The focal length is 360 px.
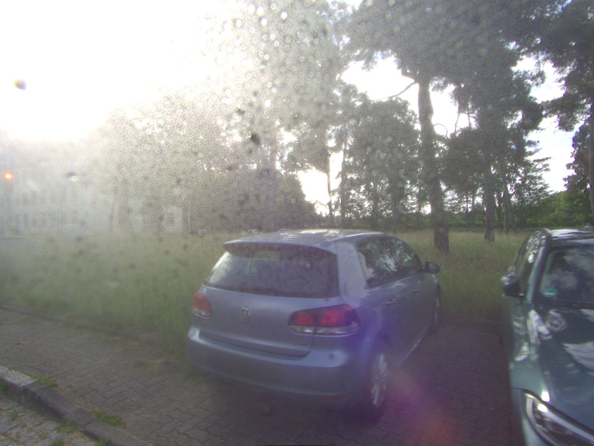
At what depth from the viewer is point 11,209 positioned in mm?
63447

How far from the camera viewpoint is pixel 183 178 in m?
30.6

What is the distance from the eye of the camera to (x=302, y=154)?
68.6ft

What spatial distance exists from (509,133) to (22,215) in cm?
7393

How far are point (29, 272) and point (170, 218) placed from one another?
180 ft

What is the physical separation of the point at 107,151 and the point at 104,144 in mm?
535

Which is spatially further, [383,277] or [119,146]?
[119,146]

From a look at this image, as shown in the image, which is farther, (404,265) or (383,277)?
(404,265)

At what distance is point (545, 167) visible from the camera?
44447mm

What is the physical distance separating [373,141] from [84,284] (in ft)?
18.5

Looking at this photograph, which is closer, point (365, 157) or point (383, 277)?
point (383, 277)

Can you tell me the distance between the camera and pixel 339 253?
2849 mm

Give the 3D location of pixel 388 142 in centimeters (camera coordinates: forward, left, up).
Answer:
(676, -169, 143)

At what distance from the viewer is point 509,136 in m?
7.28

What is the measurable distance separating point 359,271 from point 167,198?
25.9m

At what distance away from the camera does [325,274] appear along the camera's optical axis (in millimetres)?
3033

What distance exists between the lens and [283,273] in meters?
3.11

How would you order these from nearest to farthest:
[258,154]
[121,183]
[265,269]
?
1. [265,269]
2. [121,183]
3. [258,154]

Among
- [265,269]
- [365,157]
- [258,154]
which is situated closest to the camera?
[265,269]

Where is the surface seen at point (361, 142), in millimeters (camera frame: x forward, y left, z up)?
(6542, -1154, 1386)

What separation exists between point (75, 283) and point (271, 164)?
1656cm

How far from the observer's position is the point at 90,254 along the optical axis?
293 inches

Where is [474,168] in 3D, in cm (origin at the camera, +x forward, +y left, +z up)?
(757, -367, 107)
